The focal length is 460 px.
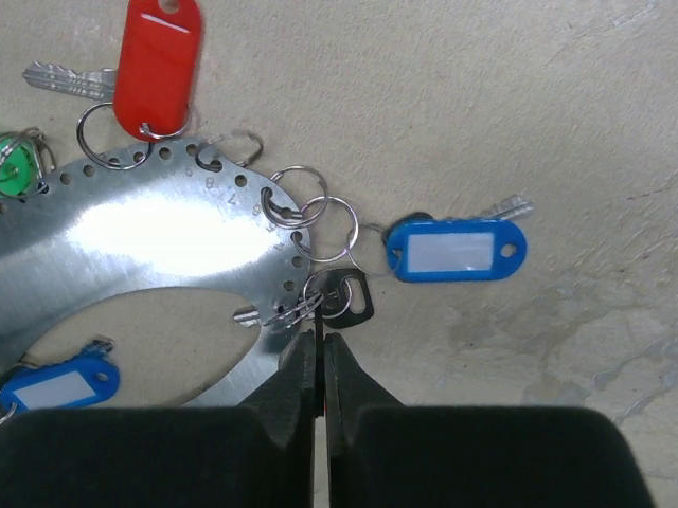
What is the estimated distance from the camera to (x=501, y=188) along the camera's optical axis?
160 millimetres

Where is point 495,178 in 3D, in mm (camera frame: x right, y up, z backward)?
(54, 26, -159)

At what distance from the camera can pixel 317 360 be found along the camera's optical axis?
0.12 metres

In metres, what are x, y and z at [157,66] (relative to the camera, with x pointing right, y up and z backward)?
(-0.057, 0.059, -0.144)

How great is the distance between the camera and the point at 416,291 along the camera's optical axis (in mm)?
170

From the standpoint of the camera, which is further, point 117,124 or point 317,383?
point 117,124

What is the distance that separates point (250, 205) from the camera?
161 mm

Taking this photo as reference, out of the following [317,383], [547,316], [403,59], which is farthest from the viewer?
[547,316]

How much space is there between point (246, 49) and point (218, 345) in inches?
4.26

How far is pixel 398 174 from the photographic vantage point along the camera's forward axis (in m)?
0.16

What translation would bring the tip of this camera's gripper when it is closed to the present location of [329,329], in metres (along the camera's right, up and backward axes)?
(0.002, 0.000, -0.026)

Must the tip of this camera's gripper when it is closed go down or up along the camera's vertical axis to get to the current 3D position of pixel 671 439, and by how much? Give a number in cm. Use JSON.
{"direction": "down", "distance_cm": 4.5}

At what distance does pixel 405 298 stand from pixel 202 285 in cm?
7.5

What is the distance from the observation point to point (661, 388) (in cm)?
17.7

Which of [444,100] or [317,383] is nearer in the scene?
[317,383]

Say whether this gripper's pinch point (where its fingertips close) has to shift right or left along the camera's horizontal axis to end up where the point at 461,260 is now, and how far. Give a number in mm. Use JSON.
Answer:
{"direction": "right", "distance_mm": 48}

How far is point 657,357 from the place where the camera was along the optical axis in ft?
0.57

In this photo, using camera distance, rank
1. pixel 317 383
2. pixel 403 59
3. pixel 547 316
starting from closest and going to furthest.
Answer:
1. pixel 317 383
2. pixel 403 59
3. pixel 547 316

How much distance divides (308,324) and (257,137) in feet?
0.23

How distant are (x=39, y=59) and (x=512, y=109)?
0.526ft

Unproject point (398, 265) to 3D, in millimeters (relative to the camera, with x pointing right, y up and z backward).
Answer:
(21, -4, -162)

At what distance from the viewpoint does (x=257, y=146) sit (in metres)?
0.16

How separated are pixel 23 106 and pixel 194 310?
0.306 ft

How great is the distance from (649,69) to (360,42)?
3.68 inches

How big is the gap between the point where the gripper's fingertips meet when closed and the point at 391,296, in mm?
36

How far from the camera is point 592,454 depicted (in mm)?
33
